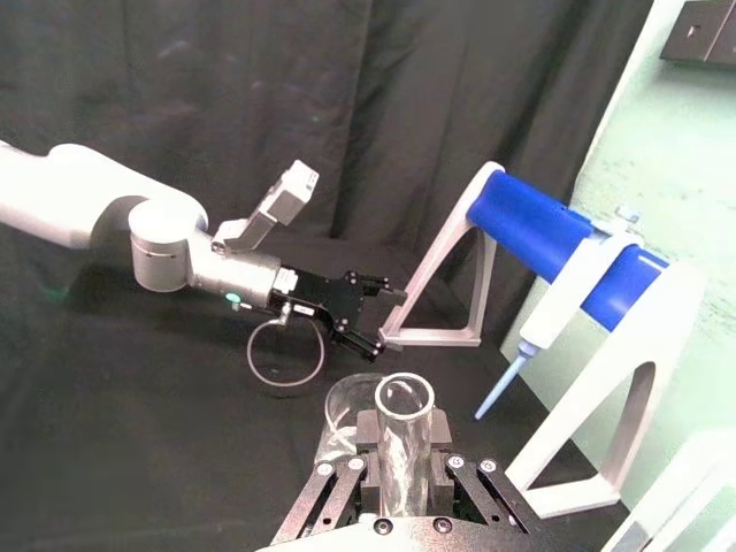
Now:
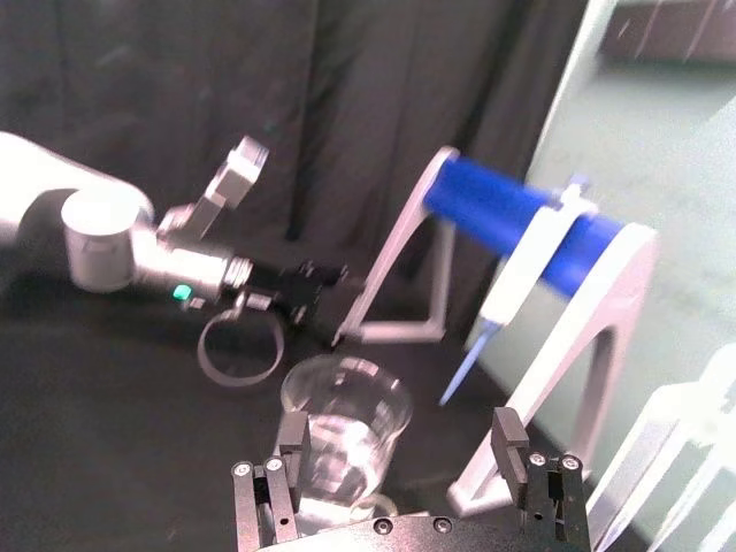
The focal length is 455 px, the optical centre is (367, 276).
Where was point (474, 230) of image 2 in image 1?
[516, 249]
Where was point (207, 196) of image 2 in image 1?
[261, 210]
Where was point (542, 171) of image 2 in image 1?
[593, 174]
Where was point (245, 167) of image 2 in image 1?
[298, 188]
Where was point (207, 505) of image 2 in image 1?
[251, 501]
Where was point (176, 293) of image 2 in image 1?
[228, 297]
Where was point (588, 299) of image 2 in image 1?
[627, 335]
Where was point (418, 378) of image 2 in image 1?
[454, 390]
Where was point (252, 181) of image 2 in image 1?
[305, 201]
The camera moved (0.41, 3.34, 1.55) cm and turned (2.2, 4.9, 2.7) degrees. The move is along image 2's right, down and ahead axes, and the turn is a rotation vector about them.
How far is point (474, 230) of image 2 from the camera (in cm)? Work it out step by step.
In image 1: (516, 249)
Lens distortion: small
Without the rotation = (516, 249) rotated by (-2.2, -4.9, -2.7) degrees = (473, 261)
Disparity in y = 261 - 230 = 31 px
Pixels from centre = 261 - 276 = -15 px
Depth = (focal length × move down - pixels from centre × move ahead) / disparity = (455 × 3.34 - (-15) × 1.55) / 31 = (1519.7 - (-23.25)) / 31 = 1542.95 / 31 = 49.8 cm
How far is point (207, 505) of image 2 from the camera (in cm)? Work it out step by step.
In image 1: (251, 501)
Lens distortion: small
Without the rotation = (251, 501) rotated by (-2.2, -4.9, -2.7) degrees = (217, 536)
Disparity in y = 536 - 505 = 31 px
Pixels from centre = 536 - 276 = 260 px
Depth = (focal length × move down - pixels from centre × move ahead) / disparity = (455 × 3.34 - 260 × 1.55) / 31 = (1519.7 - 403) / 31 = 1116.7 / 31 = 36.0 cm
